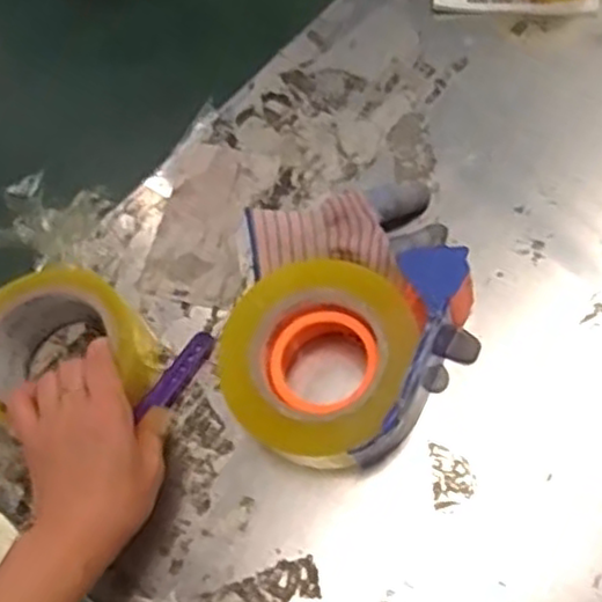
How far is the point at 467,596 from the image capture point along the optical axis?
475 mm

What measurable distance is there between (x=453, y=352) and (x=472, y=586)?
0.16 m

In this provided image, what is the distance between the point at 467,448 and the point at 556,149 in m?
0.24

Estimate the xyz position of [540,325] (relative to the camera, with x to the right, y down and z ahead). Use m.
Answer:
(0.169, 0.017, 0.537)

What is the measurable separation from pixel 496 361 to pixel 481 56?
9.79 inches

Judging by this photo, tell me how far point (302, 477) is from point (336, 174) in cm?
23.1

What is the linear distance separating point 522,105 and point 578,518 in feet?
1.03

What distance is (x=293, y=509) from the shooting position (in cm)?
51.3

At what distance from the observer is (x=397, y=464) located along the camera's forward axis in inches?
20.26

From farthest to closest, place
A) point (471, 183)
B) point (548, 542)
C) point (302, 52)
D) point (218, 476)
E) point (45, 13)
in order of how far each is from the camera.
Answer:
1. point (45, 13)
2. point (302, 52)
3. point (471, 183)
4. point (218, 476)
5. point (548, 542)

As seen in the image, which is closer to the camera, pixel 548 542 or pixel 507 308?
pixel 548 542

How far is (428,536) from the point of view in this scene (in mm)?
495

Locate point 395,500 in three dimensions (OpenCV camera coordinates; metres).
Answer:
(0.063, 0.133, 0.505)

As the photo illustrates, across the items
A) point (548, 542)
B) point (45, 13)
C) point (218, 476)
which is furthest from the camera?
point (45, 13)

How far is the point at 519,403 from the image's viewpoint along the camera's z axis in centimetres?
52.1

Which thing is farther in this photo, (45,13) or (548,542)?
(45,13)

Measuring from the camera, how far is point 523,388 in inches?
20.62

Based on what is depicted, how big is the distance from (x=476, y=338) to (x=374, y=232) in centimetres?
10.3

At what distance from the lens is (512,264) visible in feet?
1.82

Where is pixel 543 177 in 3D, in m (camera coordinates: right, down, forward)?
(0.182, -0.092, 0.577)

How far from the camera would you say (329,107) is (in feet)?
2.05

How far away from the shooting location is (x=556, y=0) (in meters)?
0.62

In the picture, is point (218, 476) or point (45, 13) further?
point (45, 13)
